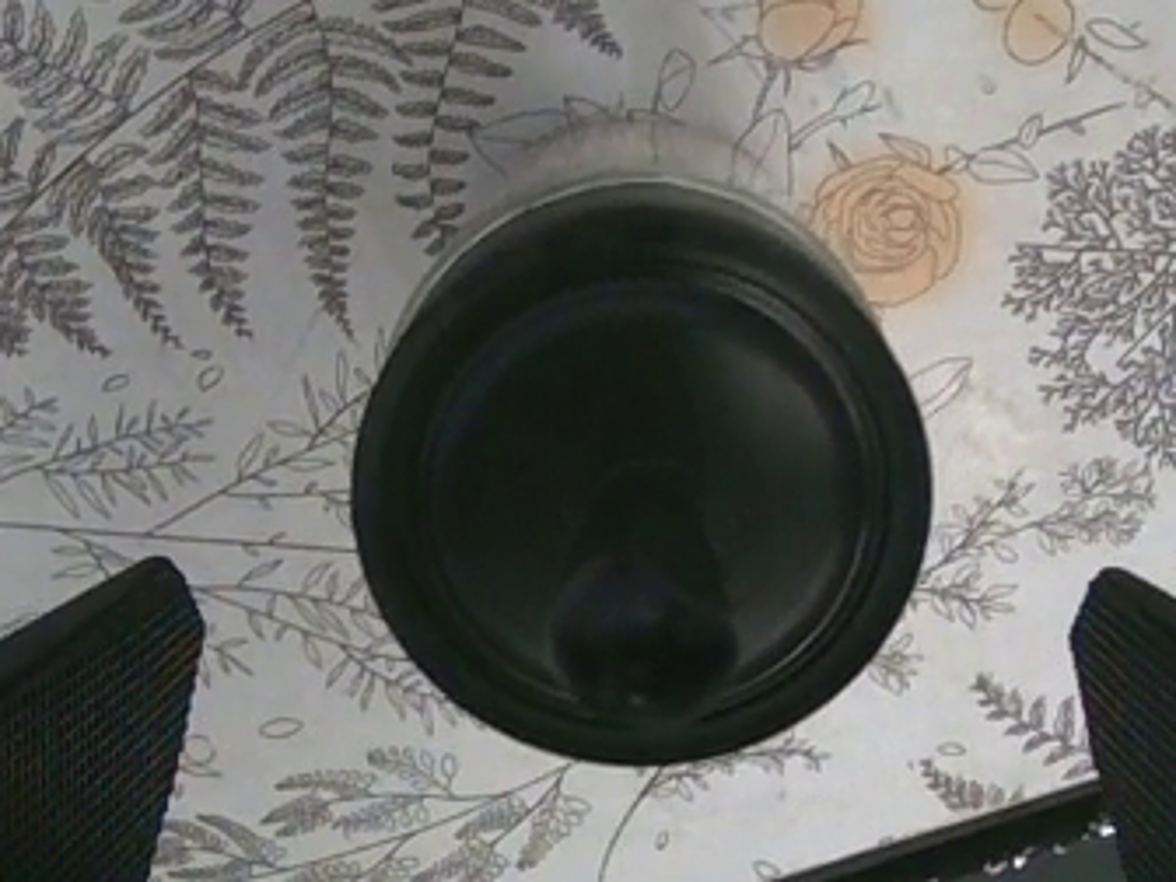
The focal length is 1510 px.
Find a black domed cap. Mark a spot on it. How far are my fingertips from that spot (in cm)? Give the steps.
Where the fingertips would meet: pixel (641, 591), depth ≈ 14.9 cm
Black domed cap: pixel (642, 470), depth ≈ 15.4 cm
Ahead = object depth - fingertip depth = 15.4 - 14.9 = 0.5 cm
Right of the fingertips ≈ 0.0 cm
Down from the fingertips ≈ -1.2 cm
Distance = √(ahead² + right² + down²) = √(0.5² + 0.0² + (-1.2)²) = 1.3 cm
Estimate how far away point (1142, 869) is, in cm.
13.0
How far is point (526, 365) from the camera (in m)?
0.153
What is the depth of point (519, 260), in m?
0.156
